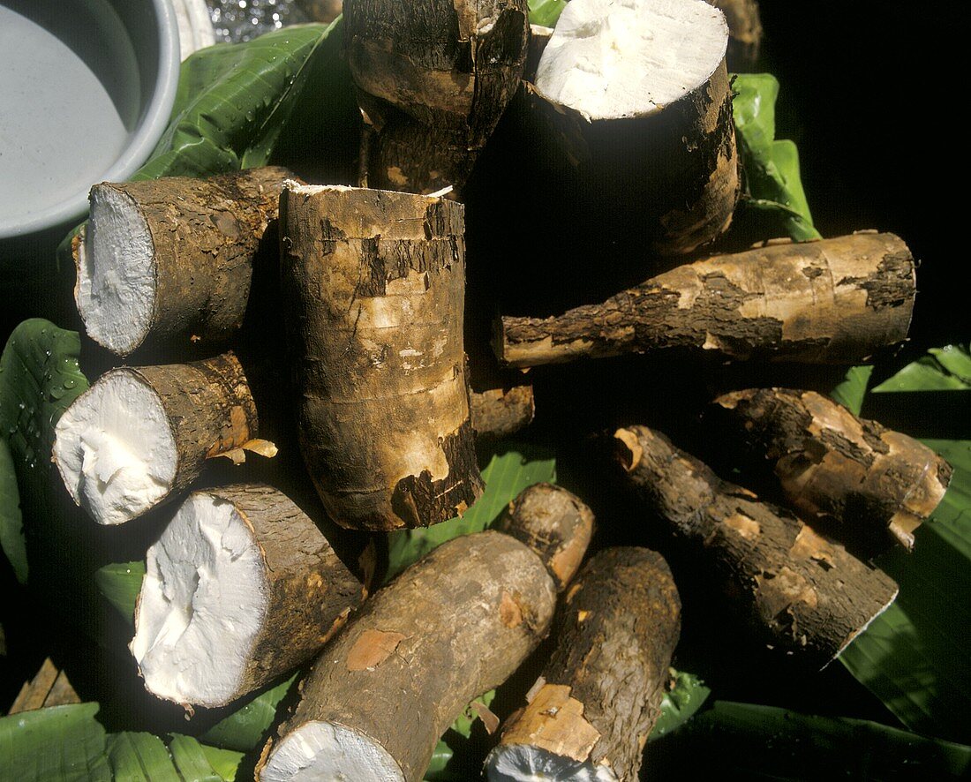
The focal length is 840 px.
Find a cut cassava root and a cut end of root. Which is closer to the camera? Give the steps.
Cut cassava root: pixel (743, 309), depth ≈ 38.8 cm
Cut end of root: pixel (200, 605), depth ≈ 34.2 cm
Comparison: 34.2 < 38.8
Answer: cut end of root
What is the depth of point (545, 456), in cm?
45.8
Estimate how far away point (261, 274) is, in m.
0.365
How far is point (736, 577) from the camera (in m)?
0.399
